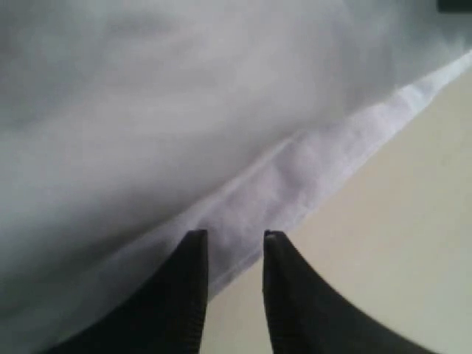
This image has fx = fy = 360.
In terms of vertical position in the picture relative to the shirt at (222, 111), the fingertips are further down.
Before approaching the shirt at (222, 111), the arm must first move 0.6 cm left and 4.1 cm up.
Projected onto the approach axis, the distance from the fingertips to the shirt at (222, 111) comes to 3.3 cm.
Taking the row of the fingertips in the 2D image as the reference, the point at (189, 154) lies above it.
